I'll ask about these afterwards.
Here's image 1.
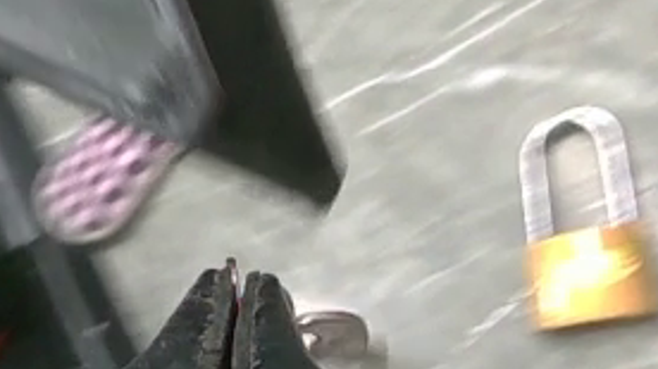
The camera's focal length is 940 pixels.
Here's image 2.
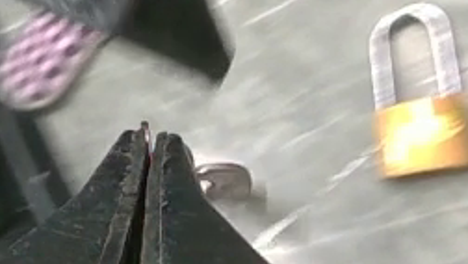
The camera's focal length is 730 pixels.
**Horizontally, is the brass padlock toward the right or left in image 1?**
right

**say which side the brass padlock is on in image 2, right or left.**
right

